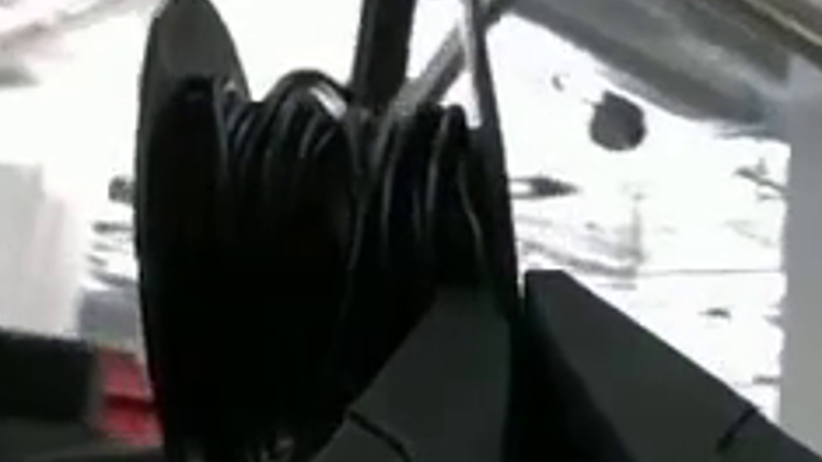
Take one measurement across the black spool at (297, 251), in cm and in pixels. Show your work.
Real size ≈ 3.7 cm
Opposite edges: (141, 266), (510, 231)
Apparent size = sqrt((510 - 141)^2 + (266 - 231)^2) = 371 px
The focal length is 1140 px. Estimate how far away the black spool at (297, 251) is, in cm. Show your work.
Distance from the camera = focal length * real size / apparent size = 1140 * 3.7 / 371 = 11.4 cm
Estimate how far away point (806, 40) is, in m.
3.697
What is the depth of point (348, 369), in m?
0.111
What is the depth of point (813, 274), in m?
3.774
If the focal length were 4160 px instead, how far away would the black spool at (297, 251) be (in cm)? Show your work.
Distance from the camera = focal length * real size / apparent size = 4160 * 3.7 / 371 = 41.5 cm
